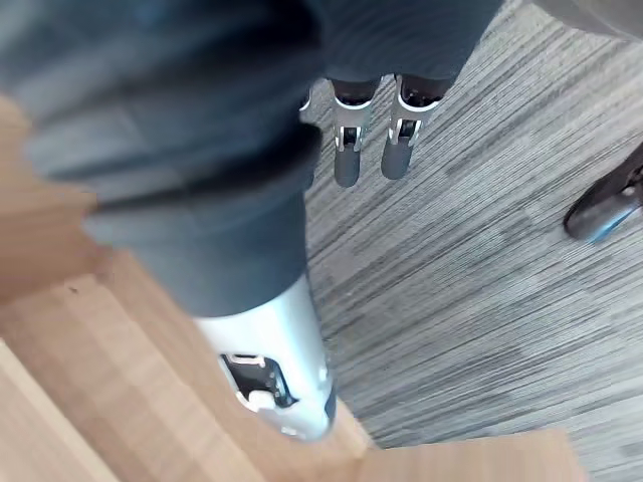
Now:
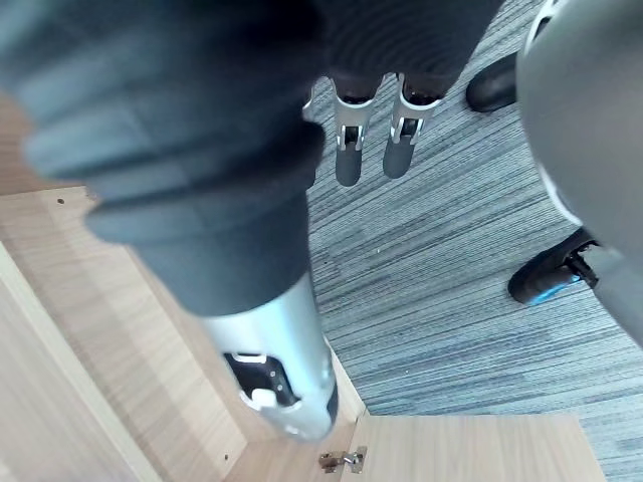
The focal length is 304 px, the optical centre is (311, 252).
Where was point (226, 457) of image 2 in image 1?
out of view
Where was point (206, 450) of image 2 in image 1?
out of view
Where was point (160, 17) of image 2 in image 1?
on the gripper
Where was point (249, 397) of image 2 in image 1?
on the gripper
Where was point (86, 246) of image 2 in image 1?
[100, 326]
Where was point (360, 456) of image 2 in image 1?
out of view
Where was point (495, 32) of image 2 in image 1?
hidden
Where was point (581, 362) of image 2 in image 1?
[561, 373]
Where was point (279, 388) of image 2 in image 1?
on the gripper
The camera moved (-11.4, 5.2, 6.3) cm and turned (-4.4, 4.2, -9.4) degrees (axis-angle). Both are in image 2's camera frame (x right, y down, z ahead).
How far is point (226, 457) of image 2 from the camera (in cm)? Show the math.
Match in image 1: out of view, so can't triangulate
Estimated depth: about 78.9 cm
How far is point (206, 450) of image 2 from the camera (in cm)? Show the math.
Match in image 1: out of view, so can't triangulate
Estimated depth: about 75.1 cm
